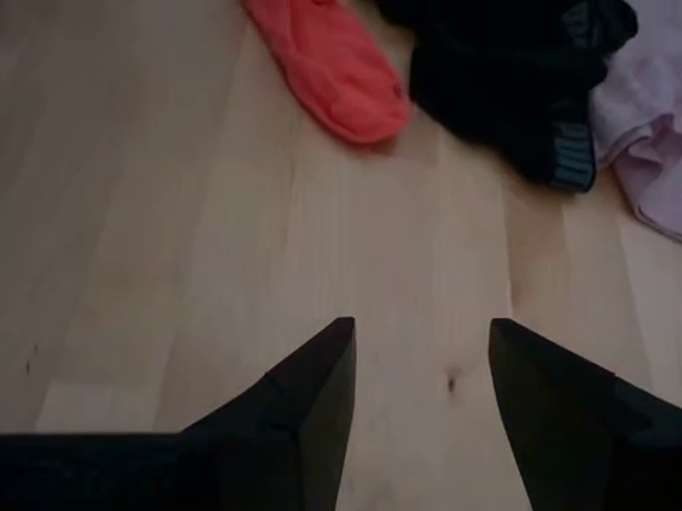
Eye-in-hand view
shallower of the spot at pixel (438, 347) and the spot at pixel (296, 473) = spot at pixel (296, 473)
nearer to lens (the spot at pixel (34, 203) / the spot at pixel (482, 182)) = spot at pixel (34, 203)
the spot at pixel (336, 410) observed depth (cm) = 8.0
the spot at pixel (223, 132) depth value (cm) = 25.8
